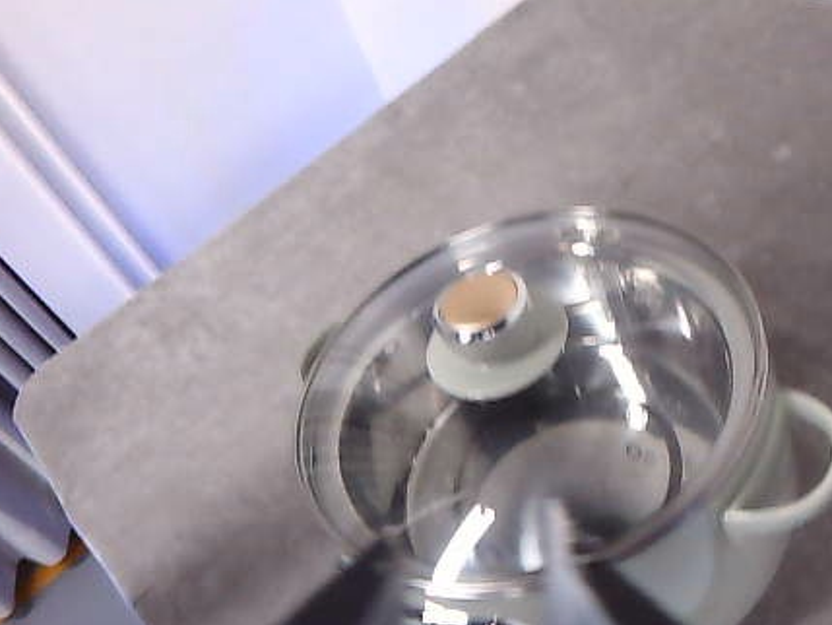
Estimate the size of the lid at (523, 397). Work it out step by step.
Actual size ≈ 23.3 cm
Edge pixels: (299, 466), (759, 326)
Size in pixels = √((759 − 299)² + (466 − 326)²) = 481 px
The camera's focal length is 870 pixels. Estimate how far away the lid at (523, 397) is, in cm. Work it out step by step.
Distance from the camera = focal length × actual size / size in pixels = 870 × 23.3 / 481 = 42.1 cm
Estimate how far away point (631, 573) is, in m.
0.361
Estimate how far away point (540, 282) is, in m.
0.497
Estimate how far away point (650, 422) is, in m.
0.510
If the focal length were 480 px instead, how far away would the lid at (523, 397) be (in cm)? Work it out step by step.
Distance from the camera = focal length × actual size / size in pixels = 480 × 23.3 / 481 = 23.3 cm
